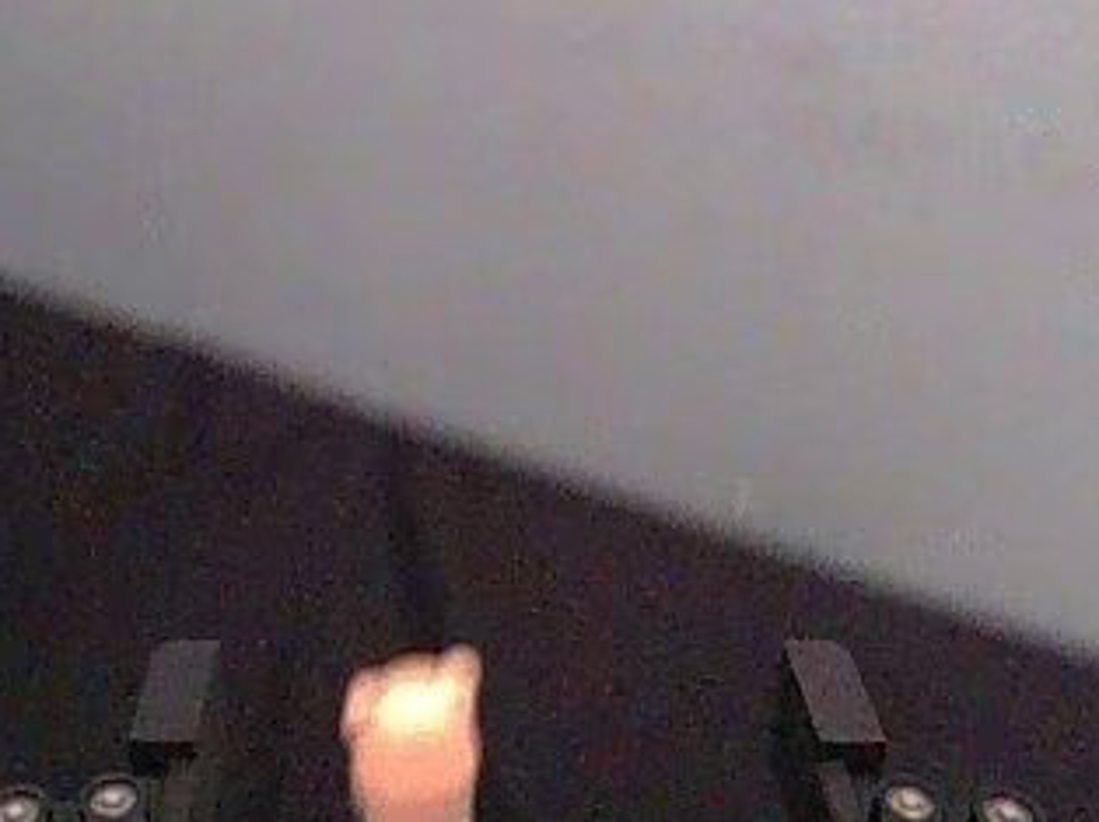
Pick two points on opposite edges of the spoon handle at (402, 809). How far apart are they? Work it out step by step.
Real size ~ 1.7 cm
Edge pixels: (355, 809), (474, 809)
Size in pixels = 474 - 355 = 119 px
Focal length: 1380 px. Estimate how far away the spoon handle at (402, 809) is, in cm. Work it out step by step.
Depth = focal length * real size / size in pixels = 1380 * 1.7 / 119 = 19.7 cm
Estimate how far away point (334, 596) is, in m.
0.468
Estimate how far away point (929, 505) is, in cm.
46.7
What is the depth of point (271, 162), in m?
0.566
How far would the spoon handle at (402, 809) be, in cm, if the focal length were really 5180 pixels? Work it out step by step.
Depth = focal length * real size / size in pixels = 5180 * 1.7 / 119 = 74.0 cm
